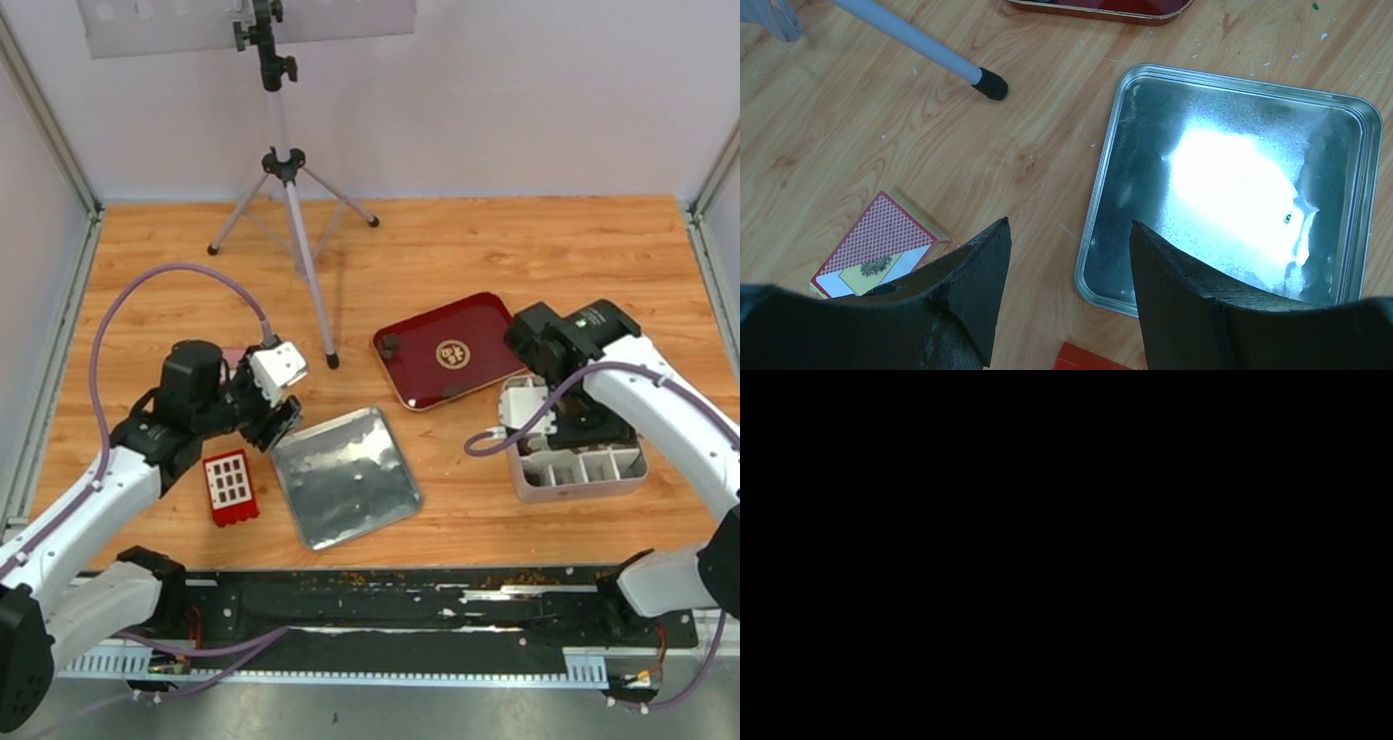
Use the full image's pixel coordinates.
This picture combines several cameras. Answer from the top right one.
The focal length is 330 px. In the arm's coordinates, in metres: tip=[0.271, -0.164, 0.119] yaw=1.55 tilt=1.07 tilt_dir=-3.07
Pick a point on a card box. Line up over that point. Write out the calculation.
Card box: pixel (875, 243)
Spot straight below the gripper: (1093, 235)
Error right in the picture ≈ -0.166 m
Error up in the picture ≈ -0.007 m
Picture right, in the arm's axes = (cos(yaw), sin(yaw)) = (cos(1.55), sin(1.55)) = (0.021, 1.000)
Picture up, in the arm's axes = (-sin(yaw), cos(yaw)) = (-1.000, 0.021)
Move = error right × picture right + error up × picture up = -0.166 × (0.021, 1.000) + (-0.007) × (-1.000, 0.021) = (0.004, -0.166) m
New position = tip + move = (0.271, -0.164) + (0.004, -0.166) = (0.275, -0.330) m
Distance to move = √(0.004² + (-0.166)²) = 0.166 m
Lined up before the move (within 0.02 m)? 0.166 ≥ 0.02, so no
